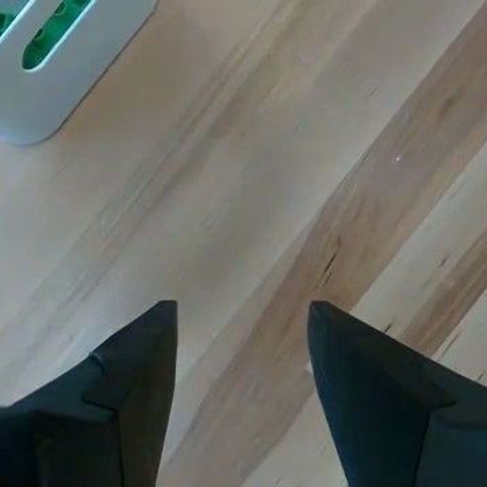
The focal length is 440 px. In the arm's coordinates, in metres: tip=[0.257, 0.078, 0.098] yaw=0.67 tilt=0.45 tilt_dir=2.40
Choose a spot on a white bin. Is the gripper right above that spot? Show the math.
White bin: at (12, 102)
Going straight down, the gripper lands at: (248, 306)
Error right in the image ≈ -0.098 m
Error up in the image ≈ 0.087 m
Image right, in the arm's axes = (cos(yaw), sin(yaw)) = (cos(0.67), sin(0.67)) = (0.784, 0.621)
Image up, in the arm's axes = (-sin(yaw), cos(yaw)) = (-0.621, 0.784)
Move = error right · image right + error up · image up = -0.098 · (0.784, 0.621) + 0.087 · (-0.621, 0.784) = (-0.131, 0.007) m
Goal = tip + move = (0.257, 0.078) + (-0.131, 0.007) = (0.126, 0.085) m
Distance to move = √((-0.131)² + 0.007²) = 0.131 m
Lined up (within 0.02 m)? 0.131 ≥ 0.02, so no
